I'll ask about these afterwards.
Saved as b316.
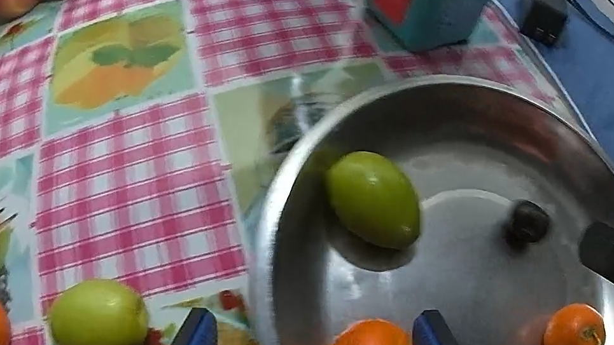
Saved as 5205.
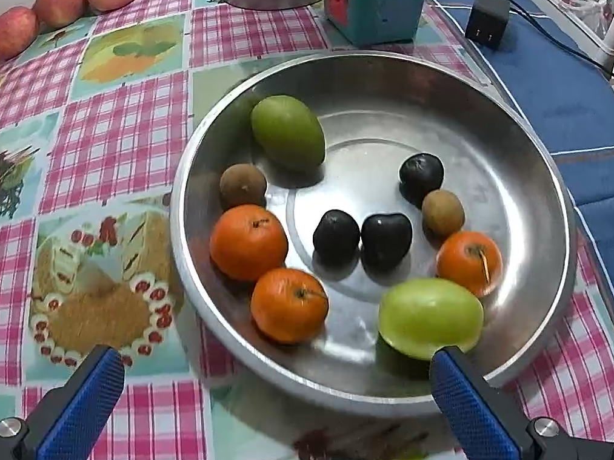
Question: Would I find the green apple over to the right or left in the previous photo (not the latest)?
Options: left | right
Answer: left

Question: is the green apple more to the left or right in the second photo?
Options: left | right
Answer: right

